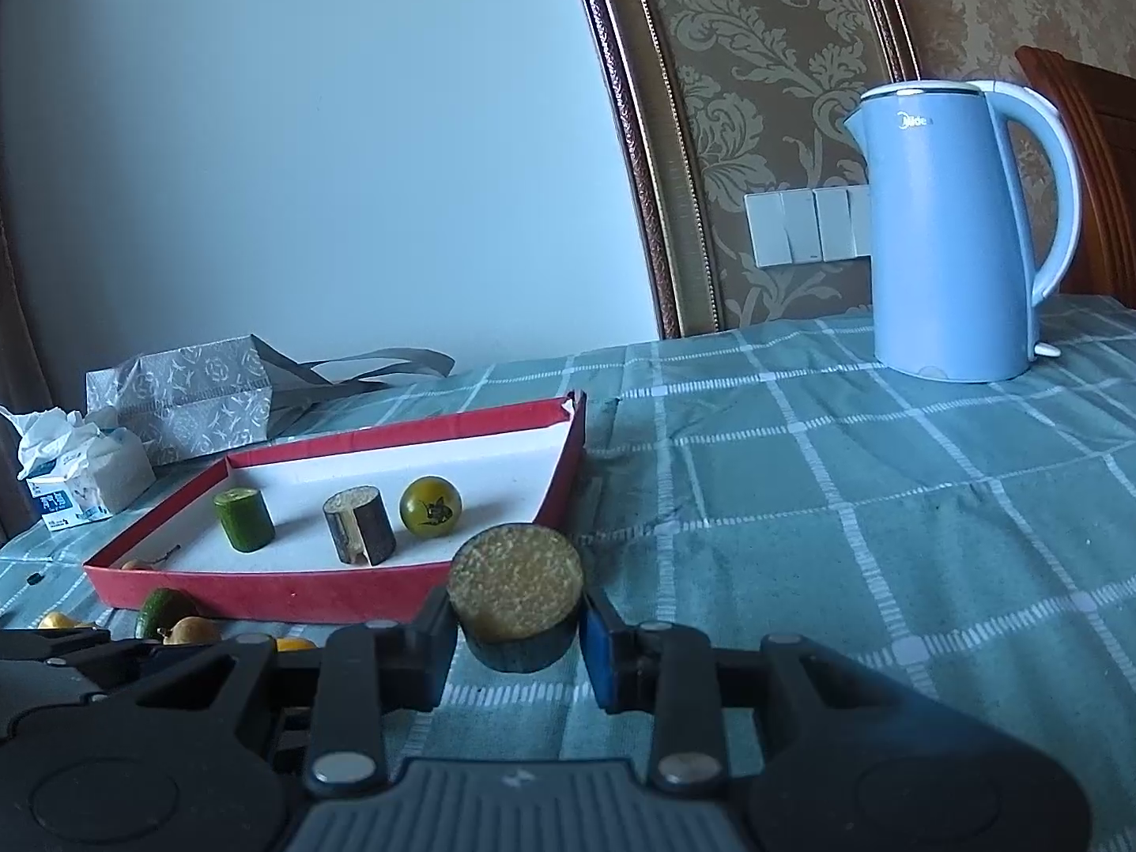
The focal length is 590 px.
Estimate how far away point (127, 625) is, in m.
0.305
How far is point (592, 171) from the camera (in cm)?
71.1
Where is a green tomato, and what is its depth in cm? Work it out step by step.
Location: (429, 503)
Opposite edges: (400, 507), (462, 507)
Size in the image = 462 − 400 = 62 px
True size ≈ 3.4 cm
Distance from the camera = focal length × true size ÷ size in the image = 590 × 3.4 ÷ 62 = 32.4 cm
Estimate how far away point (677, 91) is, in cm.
57.2
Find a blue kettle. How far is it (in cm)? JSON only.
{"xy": [956, 286], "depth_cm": 33.4}
